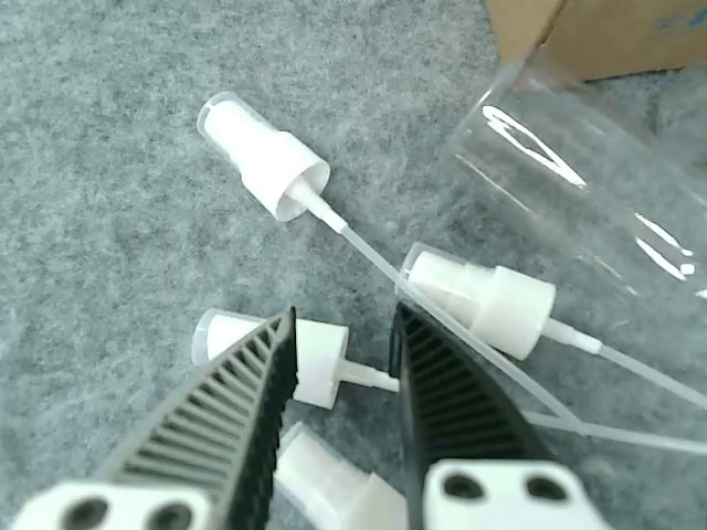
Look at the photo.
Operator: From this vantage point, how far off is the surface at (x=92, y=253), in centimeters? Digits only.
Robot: 18.3
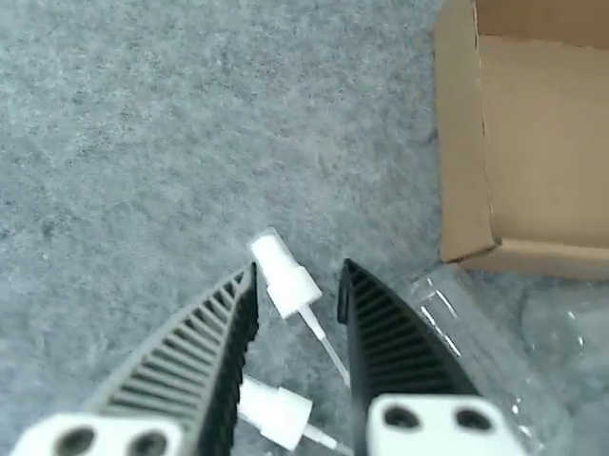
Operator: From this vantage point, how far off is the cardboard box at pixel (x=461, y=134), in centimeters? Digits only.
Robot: 21.2
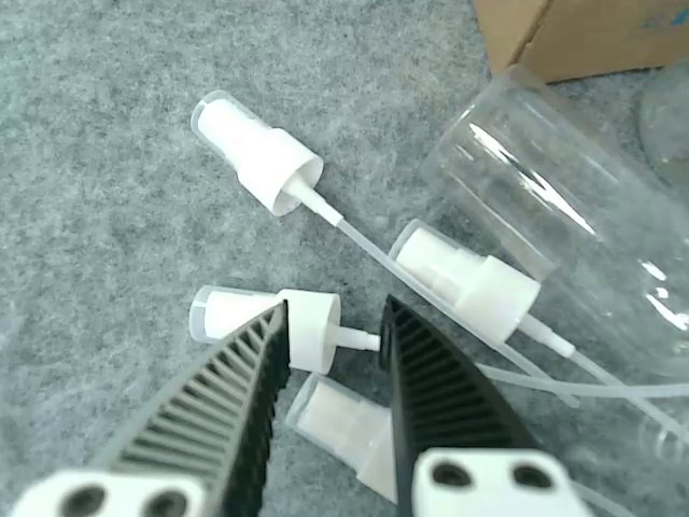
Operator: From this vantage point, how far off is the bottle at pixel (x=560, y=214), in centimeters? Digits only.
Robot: 14.9
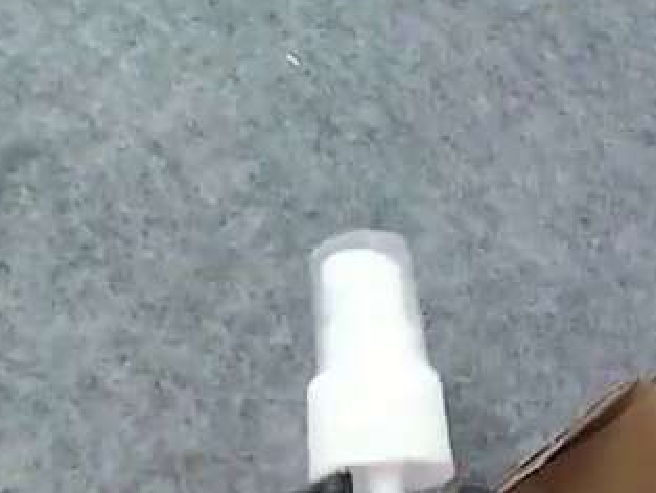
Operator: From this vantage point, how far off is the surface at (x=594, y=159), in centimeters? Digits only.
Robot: 28.1
